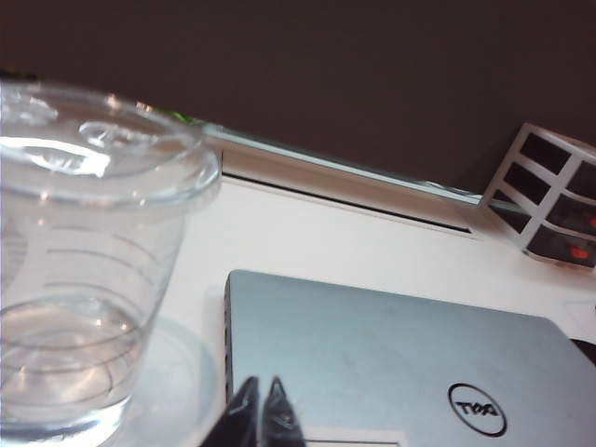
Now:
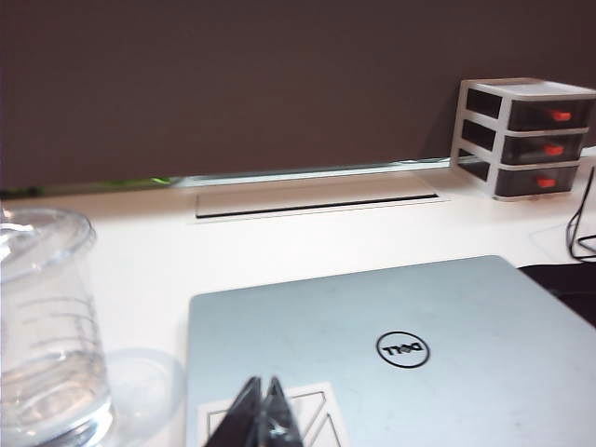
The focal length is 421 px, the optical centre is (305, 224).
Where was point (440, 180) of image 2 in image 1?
[469, 215]
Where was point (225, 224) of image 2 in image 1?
[253, 192]
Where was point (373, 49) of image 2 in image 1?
[456, 59]
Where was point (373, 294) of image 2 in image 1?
[434, 329]
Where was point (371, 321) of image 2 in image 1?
[437, 363]
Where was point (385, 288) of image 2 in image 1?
[445, 324]
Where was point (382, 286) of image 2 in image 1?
[441, 321]
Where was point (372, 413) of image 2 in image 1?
out of view
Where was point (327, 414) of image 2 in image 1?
out of view
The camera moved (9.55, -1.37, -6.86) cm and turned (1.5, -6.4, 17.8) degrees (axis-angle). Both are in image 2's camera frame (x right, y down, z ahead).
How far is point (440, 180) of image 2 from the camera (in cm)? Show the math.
Match in image 1: (469, 215)
Lens distortion: small
Corrected for the turn = (469, 215) rotated by (-1.5, 6.4, -17.8) degrees = (515, 166)
Shift in x = 515 - 440 = 75 px
Pixels from centre = 515 - 305 = 210 px
Depth = (focal length * move right - pixels from centre * move ahead) / shift = (421 * 9.55 - 210 * (-6.86)) / 75 = (4020.55 - (-1440.6)) / 75 = 5461.15 / 75 = 72.8 cm
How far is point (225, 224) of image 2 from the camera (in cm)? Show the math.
Match in image 1: (253, 192)
Lens distortion: small
Corrected for the turn = (253, 192) rotated by (-1.5, 6.4, -17.8) degrees = (294, 213)
Shift in x = 294 - 225 = 69 px
Pixels from centre = 294 - 305 = -11 px
Depth = (focal length * move right - pixels from centre * move ahead) / shift = (421 * 9.55 - (-11) * (-6.86)) / 69 = (4020.55 - 75.46) / 69 = 3945.09 / 69 = 57.2 cm
